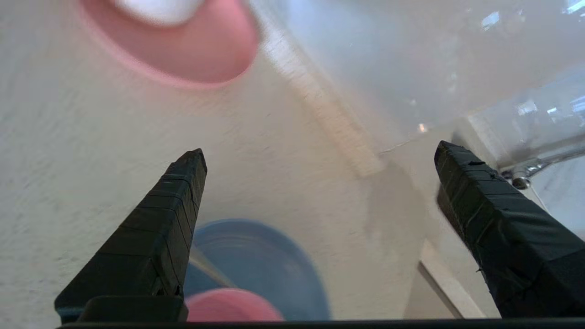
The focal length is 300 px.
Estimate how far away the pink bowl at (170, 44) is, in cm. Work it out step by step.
Physical span ~ 16.6 cm
Endpoints: (102, 44), (257, 44)
Span in pixels = 257 - 102 = 155 px
Distance = focal length * physical span / span in pixels = 300 * 16.6 / 155 = 32.1 cm
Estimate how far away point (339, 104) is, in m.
0.40
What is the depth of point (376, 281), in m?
0.38
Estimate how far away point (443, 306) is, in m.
0.60
